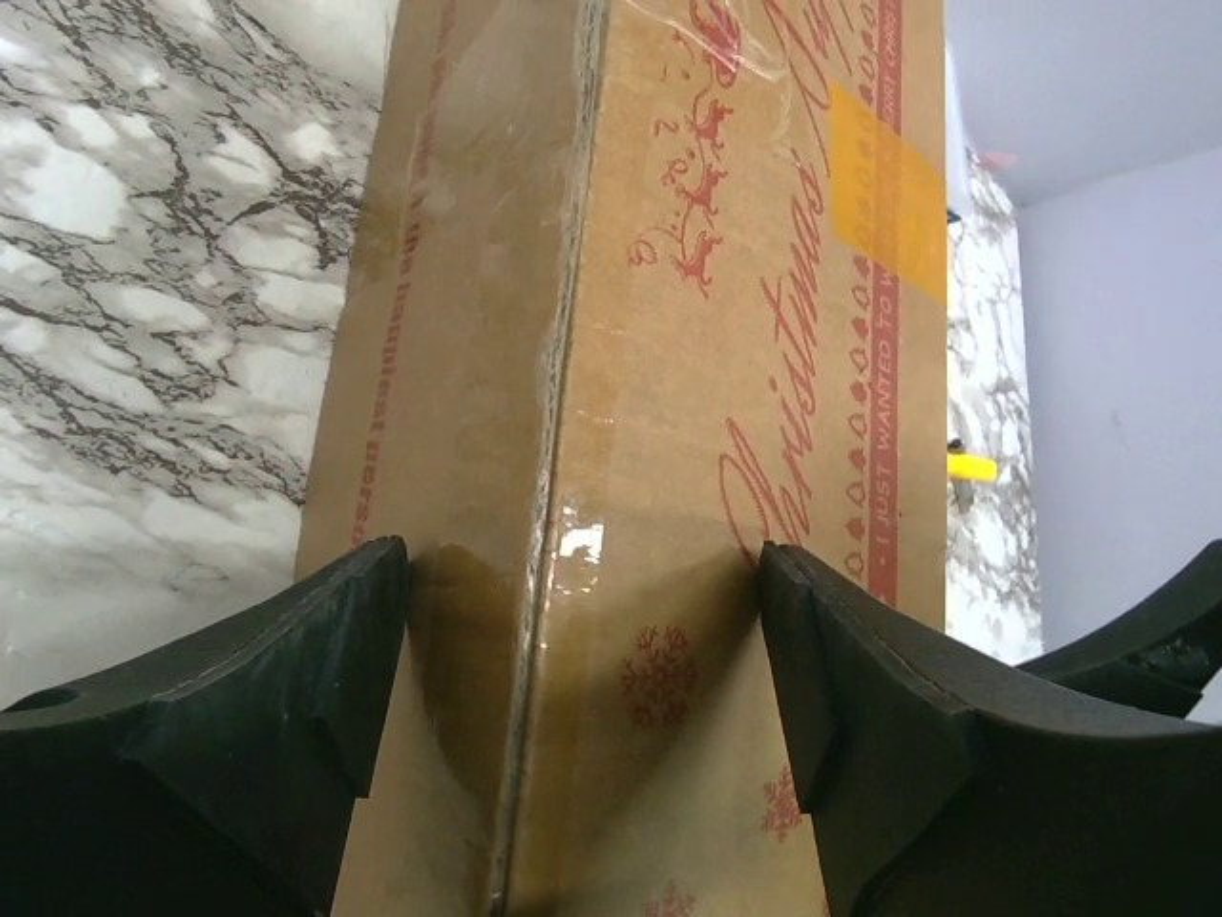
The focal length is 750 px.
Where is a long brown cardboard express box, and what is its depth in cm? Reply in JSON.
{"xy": [642, 339], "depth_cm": 13.3}
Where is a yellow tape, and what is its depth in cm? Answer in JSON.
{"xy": [888, 195], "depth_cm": 19.8}
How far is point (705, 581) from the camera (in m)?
0.138
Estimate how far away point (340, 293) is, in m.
0.228
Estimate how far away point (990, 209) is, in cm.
74.2
